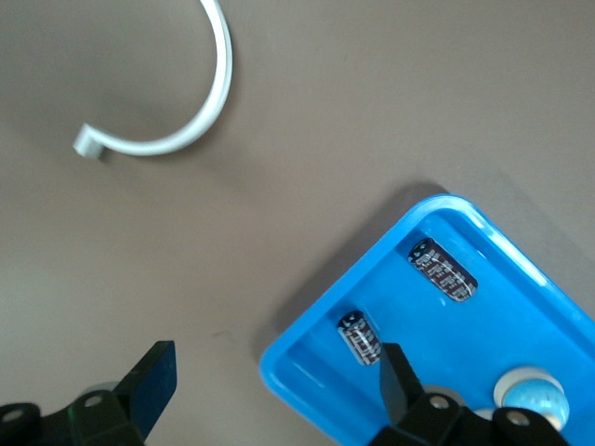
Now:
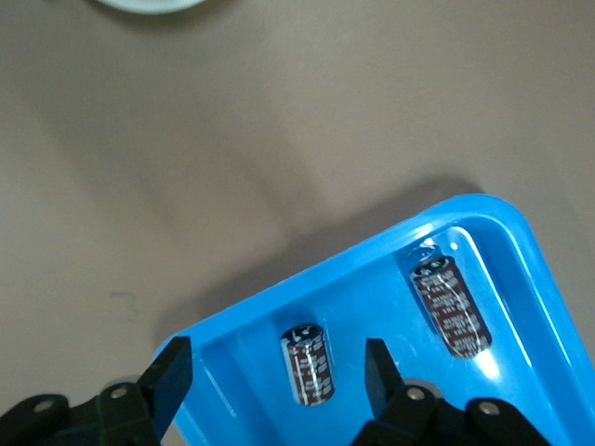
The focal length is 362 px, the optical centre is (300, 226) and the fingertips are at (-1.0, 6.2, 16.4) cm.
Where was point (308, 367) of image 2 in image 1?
[361, 341]
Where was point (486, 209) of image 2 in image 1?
[441, 204]
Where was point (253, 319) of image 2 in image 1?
[316, 321]
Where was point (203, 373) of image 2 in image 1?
[293, 367]
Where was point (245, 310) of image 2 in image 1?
[309, 319]
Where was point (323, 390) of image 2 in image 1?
[376, 352]
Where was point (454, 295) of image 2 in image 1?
[440, 264]
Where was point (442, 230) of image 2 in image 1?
[419, 223]
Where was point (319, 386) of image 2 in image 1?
[373, 350]
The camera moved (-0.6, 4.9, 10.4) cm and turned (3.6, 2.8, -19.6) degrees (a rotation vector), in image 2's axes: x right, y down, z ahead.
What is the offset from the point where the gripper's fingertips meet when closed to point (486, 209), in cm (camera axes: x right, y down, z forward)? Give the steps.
In image 1: (441, 204)
Lens distortion: small
Without the rotation = (441, 204) rotated by (-3.6, -2.8, 19.6) degrees = (417, 271)
Disparity in x = 417 - 486 = -69 px
Pixels from centre = 417 - 300 = 117 px
Depth = (focal length * move right - pixels from centre * move ahead) / disparity = (362 * (-0.6) - 117 * 10.4) / (-69) = (-217.2 - 1216.8) / (-69) = -1434 / (-69) = 20.8 cm
Right of the camera ≈ 10.8 cm
Down from the camera ≈ -1.0 cm
Offset = (right, down, depth) - fingertips = (10.8, -1.0, 20.8) - (-1.0, 6.2, 16.4) = (11.8, -7.2, 4.4) cm
Between the fingers? no
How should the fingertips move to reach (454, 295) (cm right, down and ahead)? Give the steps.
In image 1: (440, 264)
Lens distortion: small
Without the rotation = (440, 264) rotated by (-3.6, -2.8, 19.6) degrees = (397, 328)
Disparity in x = 397 - 454 = -57 px
Pixels from centre = 397 - 300 = 97 px
Depth = (focal length * move right - pixels from centre * move ahead) / disparity = (362 * (-0.6) - 97 * 10.4) / (-57) = (-217.2 - 1008.8) / (-57) = -1226 / (-57) = 21.5 cm
Right of the camera = (x - centre x) * depth / focal length = (454 - 300) * 21.5 / 362 = 9.1 cm
Down from the camera = (y - centre y) * depth / focal length = (295 - 226) * 21.5 / 362 = 4.1 cm
Offset = (right, down, depth) - fingertips = (9.1, 4.1, 21.5) - (-1.0, 6.2, 16.4) = (10.1, -2.1, 5.1) cm
Between the fingers? no
